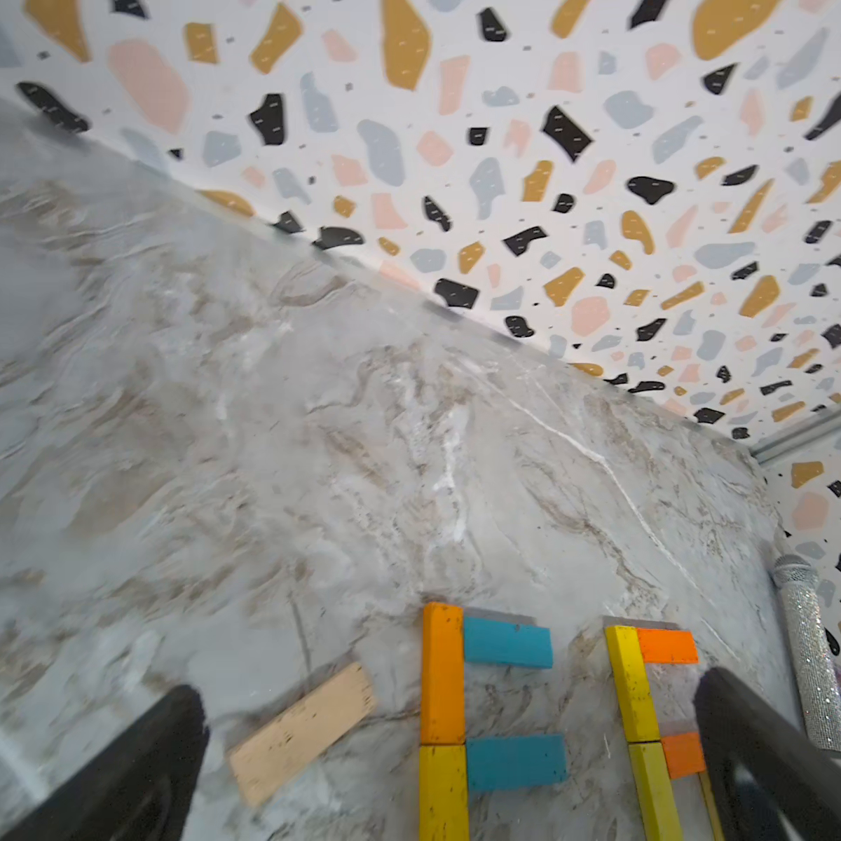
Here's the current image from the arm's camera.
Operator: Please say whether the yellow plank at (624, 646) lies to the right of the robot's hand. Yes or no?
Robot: Yes.
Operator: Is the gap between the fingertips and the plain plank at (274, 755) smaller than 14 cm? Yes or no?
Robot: No.
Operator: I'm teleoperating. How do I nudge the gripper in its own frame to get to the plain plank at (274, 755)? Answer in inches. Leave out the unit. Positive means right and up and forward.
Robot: (-3.5, -7.3, 4.0)
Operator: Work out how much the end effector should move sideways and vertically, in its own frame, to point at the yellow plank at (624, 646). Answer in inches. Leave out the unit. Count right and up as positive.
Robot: (7.1, -10.9)
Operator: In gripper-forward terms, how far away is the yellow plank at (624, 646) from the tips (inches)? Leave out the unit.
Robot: 9.9
